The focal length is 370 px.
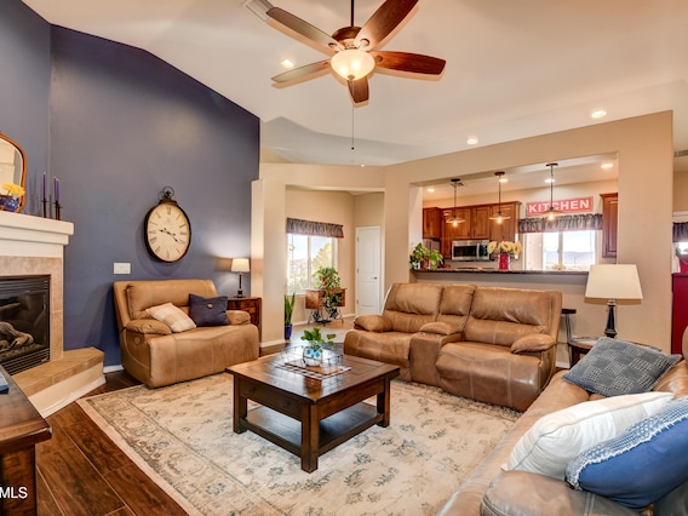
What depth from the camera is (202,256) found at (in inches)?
197

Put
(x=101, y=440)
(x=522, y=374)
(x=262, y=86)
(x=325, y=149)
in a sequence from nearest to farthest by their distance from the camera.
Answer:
(x=101, y=440) → (x=522, y=374) → (x=262, y=86) → (x=325, y=149)

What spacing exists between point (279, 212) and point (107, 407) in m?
3.47

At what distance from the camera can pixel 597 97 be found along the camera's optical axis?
4331mm

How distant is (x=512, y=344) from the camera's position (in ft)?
11.1

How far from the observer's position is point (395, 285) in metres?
4.70

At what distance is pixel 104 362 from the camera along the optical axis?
158 inches

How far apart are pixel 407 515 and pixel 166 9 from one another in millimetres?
4395

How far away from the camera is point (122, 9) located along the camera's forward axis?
3456mm

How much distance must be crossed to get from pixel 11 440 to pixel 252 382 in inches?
56.0

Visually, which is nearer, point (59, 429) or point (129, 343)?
point (59, 429)

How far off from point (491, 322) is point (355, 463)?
2.19 metres

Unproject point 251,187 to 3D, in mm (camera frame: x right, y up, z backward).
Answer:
(-1428, 1086, -5642)

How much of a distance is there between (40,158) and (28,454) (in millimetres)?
3354

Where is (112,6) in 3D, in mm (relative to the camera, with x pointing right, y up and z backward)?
(-2187, 2365, -3410)

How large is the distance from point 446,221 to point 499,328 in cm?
542

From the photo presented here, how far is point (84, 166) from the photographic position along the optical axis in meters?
3.85

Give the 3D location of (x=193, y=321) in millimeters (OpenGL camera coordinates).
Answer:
(-1675, -704, -4048)

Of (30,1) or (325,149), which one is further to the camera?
(325,149)

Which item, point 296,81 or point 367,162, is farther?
point 367,162

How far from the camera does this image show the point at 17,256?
3.01 metres

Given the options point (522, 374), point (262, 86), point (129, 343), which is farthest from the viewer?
point (262, 86)

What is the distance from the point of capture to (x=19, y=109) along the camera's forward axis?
3.22 meters
